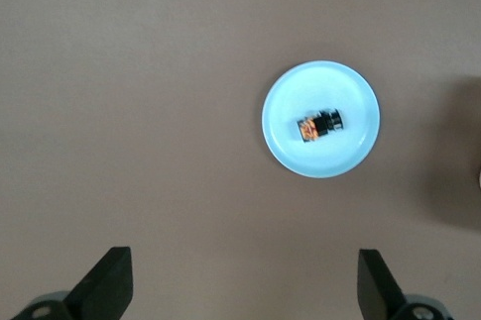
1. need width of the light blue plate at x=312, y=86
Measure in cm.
18.7cm
